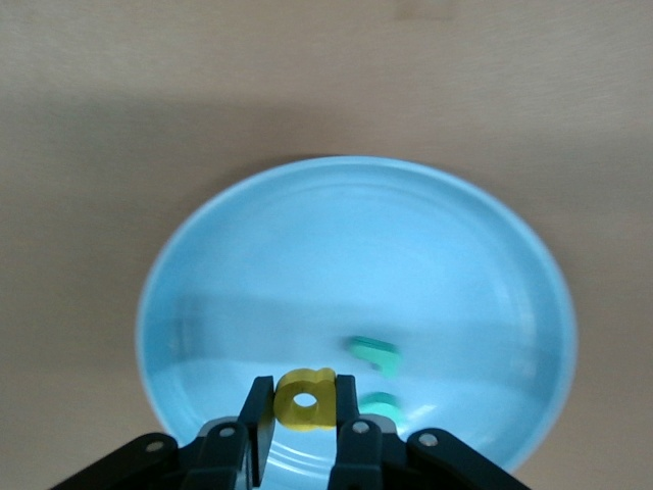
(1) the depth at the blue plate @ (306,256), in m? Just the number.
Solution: 0.184
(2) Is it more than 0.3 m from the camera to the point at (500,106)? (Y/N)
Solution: N
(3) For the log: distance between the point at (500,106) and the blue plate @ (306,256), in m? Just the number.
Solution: 0.105
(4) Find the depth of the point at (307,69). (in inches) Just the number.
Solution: 6.4
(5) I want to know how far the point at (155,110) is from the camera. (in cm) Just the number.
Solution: 16.9
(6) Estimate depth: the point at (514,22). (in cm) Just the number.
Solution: 15.4
